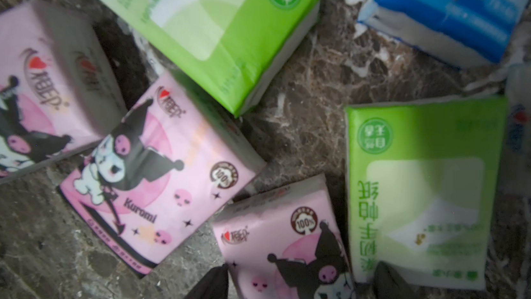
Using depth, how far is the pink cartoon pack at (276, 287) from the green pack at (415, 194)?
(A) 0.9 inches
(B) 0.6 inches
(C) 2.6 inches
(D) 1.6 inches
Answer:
(C)
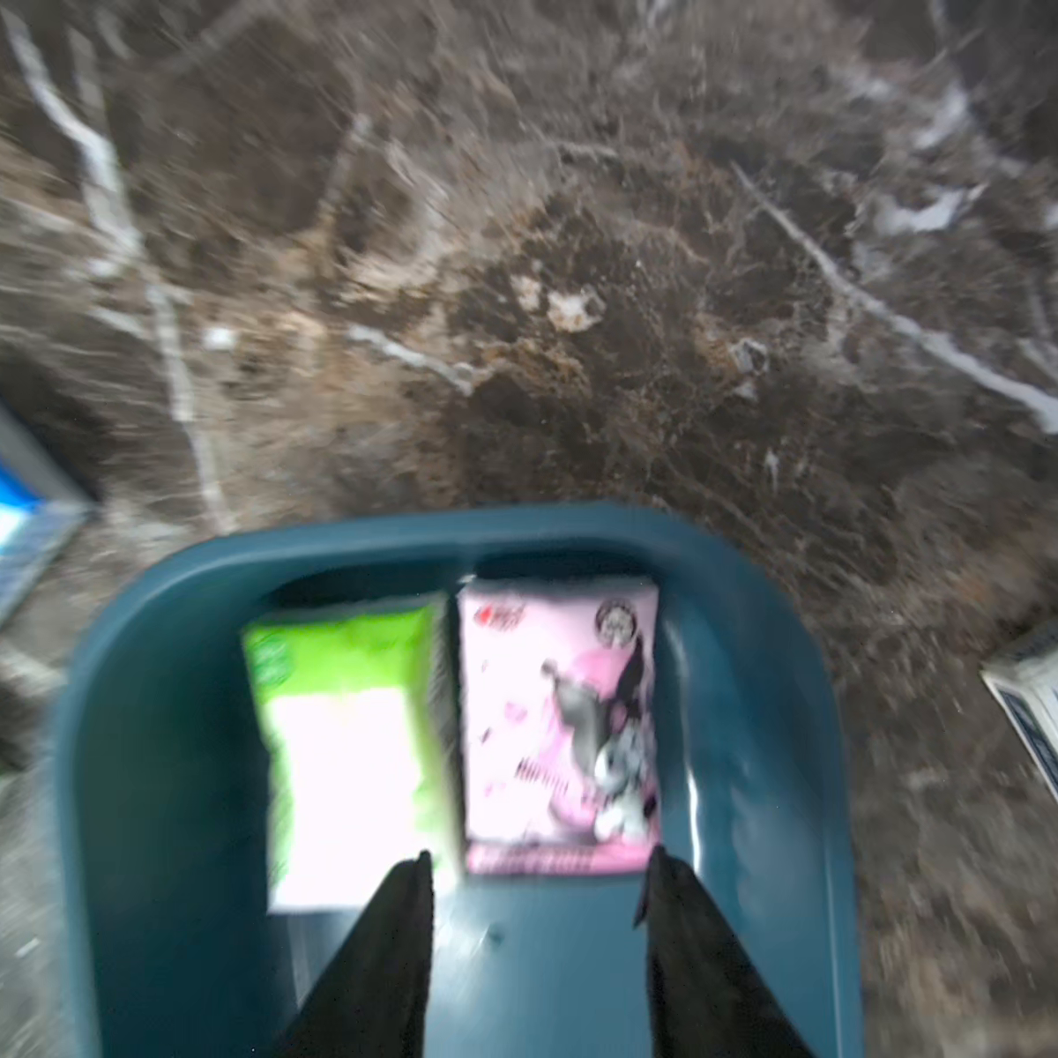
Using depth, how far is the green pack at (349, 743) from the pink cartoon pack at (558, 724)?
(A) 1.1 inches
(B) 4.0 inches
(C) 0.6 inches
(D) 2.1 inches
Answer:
(D)
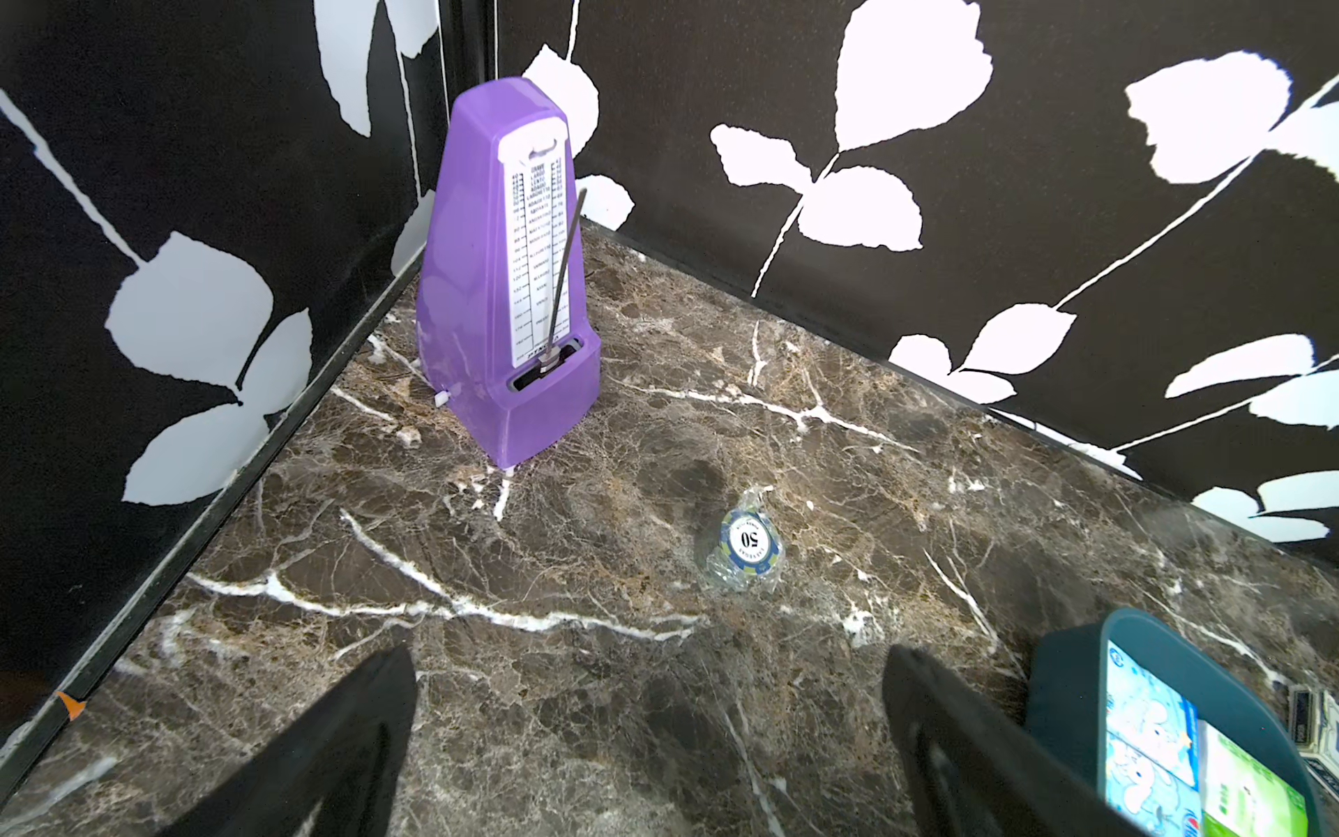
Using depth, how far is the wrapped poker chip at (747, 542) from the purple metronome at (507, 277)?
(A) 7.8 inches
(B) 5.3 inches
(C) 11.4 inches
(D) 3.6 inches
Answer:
(A)
